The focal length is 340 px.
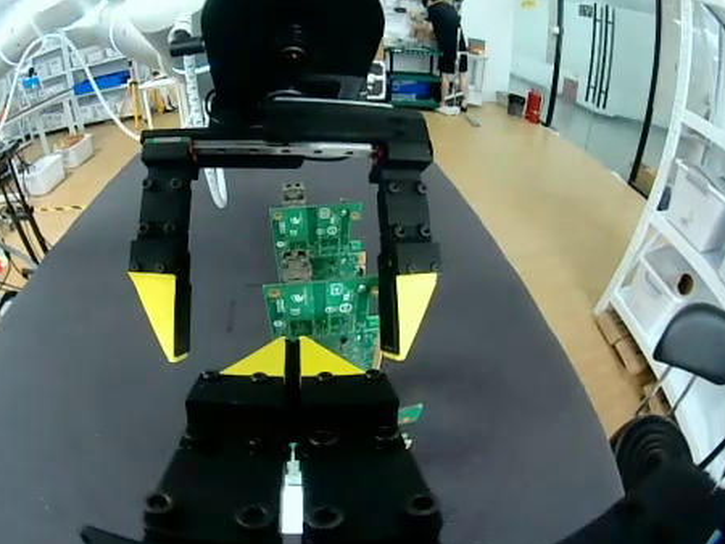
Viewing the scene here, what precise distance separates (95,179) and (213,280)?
9.041 feet

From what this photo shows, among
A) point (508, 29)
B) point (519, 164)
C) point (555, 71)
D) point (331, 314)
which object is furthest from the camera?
point (508, 29)

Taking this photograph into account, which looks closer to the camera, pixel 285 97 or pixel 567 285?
pixel 285 97

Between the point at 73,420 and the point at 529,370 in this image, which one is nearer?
the point at 73,420

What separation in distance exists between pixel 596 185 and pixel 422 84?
92.77 inches

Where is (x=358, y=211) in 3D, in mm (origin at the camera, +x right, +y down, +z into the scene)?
(-3, -43, 239)

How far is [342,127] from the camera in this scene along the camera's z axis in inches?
5.42

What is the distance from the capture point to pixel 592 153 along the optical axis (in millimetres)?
3094

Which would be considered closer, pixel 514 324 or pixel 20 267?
pixel 514 324

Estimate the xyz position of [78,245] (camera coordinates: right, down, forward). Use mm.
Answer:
(-433, -24, 389)

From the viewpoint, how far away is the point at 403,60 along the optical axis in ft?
12.045

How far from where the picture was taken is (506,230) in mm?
1842

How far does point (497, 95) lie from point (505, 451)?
526.1 centimetres

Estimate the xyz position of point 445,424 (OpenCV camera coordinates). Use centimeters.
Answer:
(7.4, 13.1, 26.5)

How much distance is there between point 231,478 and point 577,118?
474.0cm

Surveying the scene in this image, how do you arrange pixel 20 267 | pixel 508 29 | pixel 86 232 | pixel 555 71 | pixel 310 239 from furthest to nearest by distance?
1. pixel 508 29
2. pixel 555 71
3. pixel 20 267
4. pixel 86 232
5. pixel 310 239

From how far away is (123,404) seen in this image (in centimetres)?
23.7

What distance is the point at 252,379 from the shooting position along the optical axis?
3.38 inches

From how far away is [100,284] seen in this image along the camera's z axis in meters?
0.343

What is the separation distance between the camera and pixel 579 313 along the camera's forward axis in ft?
4.470

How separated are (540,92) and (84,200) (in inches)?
202.35

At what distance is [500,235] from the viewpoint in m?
1.800

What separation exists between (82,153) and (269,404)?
3.669m
